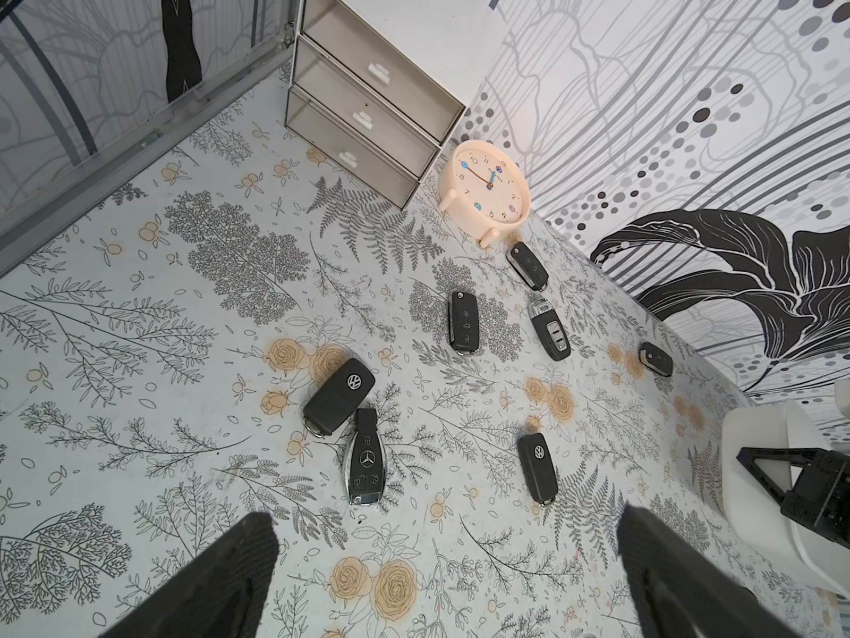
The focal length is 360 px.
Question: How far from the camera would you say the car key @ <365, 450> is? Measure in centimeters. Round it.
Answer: 31 centimeters

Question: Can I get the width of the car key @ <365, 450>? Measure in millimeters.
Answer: 34 millimeters

